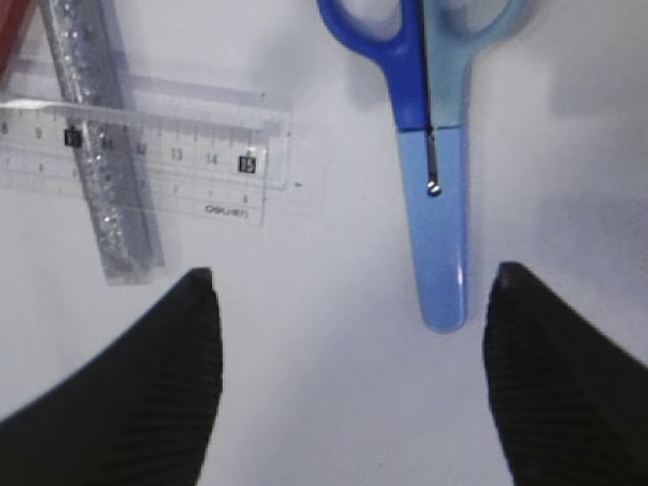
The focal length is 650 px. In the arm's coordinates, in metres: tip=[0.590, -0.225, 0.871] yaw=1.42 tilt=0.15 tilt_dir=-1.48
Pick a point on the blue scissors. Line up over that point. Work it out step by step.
Blue scissors: at (428, 107)
Spot straight below the gripper: (381, 123)
Offset right in the picture ≈ 0.013 m
Offset up in the picture ≈ 0.007 m
Picture right, in the arm's axes = (cos(yaw), sin(yaw)) = (cos(1.42), sin(1.42)) = (0.150, 0.989)
Picture up, in the arm's axes = (-sin(yaw), cos(yaw)) = (-0.989, 0.150)
Move = offset right × picture right + offset up × picture up = 0.013 × (0.150, 0.989) + 0.007 × (-0.989, 0.150) = (-0.005, 0.014) m
New position = tip + move = (0.590, -0.225) + (-0.005, 0.014) = (0.585, -0.211) m
Length of the move = √((-0.005)² + 0.014²) = 0.015 m
Lined up before the move (within 0.02 m)? 0.015 < 0.02, so yes
